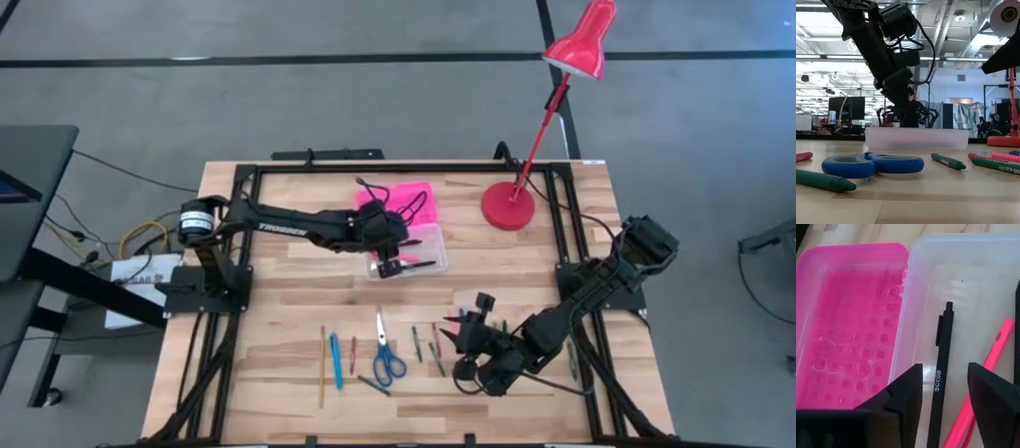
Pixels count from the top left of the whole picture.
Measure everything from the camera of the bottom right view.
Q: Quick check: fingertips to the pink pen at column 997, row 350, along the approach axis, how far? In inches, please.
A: 2.3
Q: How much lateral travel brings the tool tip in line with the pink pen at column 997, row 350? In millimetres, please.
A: 49 to the right
